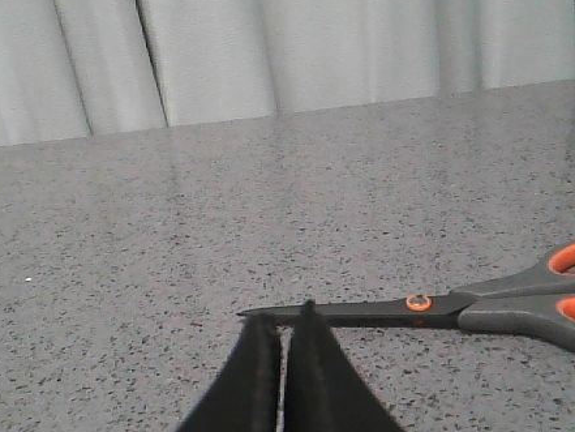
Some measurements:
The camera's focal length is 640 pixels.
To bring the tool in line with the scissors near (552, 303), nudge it right.
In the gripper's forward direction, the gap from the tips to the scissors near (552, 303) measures 13.4 cm.
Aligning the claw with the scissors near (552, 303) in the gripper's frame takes 11.3 cm right and 7.1 cm down.
